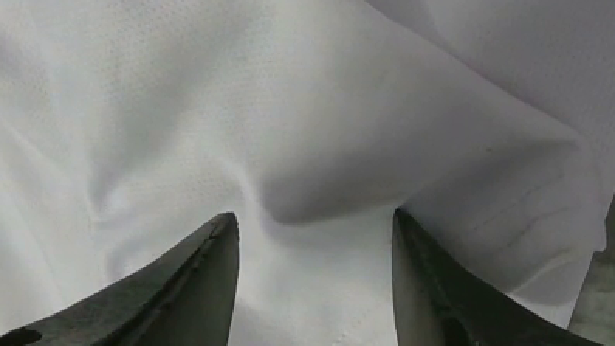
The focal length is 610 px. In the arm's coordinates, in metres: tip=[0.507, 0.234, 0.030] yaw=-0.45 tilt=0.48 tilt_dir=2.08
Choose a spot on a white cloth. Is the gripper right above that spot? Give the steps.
White cloth: pixel (138, 8)
Going straight down, the gripper lands at: (315, 224)
Offset right in the image ≈ -0.038 m
Offset up in the image ≈ 0.052 m
Image right, in the arm's axes = (cos(yaw), sin(yaw)) = (cos(-0.45), sin(-0.45)) = (0.900, -0.435)
Image up, in the arm's axes = (-sin(yaw), cos(yaw)) = (0.435, 0.900)
Move = offset right * image right + offset up * image up = -0.038 * (0.900, -0.435) + 0.052 * (0.435, 0.900) = (-0.012, 0.063) m
Goal = tip + move = (0.507, 0.234) + (-0.012, 0.063) = (0.495, 0.297) m
Distance to move = sqrt((-0.012)^2 + 0.063^2) = 0.064 m
Lined up (within 0.02 m)? 0.064 >= 0.02, so no
